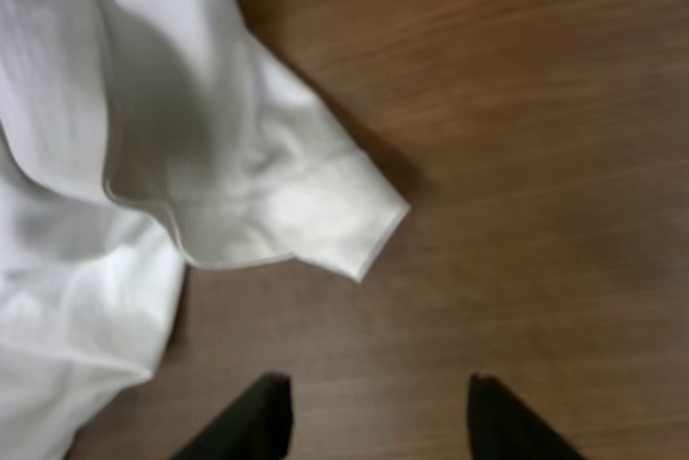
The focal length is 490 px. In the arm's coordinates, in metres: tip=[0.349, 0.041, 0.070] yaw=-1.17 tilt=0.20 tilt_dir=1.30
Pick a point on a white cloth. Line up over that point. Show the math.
White cloth: at (120, 142)
Going straight down, the gripper lands at: (417, 246)
Gap right in the picture ~ -0.082 m
Gap up in the picture ~ 0.039 m
Picture right, in the arm's axes = (cos(yaw), sin(yaw)) = (cos(-1.17), sin(-1.17)) = (0.390, -0.921)
Picture up, in the arm's axes = (-sin(yaw), cos(yaw)) = (0.921, 0.390)
Move = gap right * picture right + gap up * picture up = -0.082 * (0.390, -0.921) + 0.039 * (0.921, 0.390) = (0.004, 0.091) m
New position = tip + move = (0.349, 0.041) + (0.004, 0.091) = (0.353, 0.132) m
Length of the move = sqrt(0.004**2 + 0.091**2) = 0.091 m
Lined up before the move (within 0.02 m)? 0.091 >= 0.02, so no
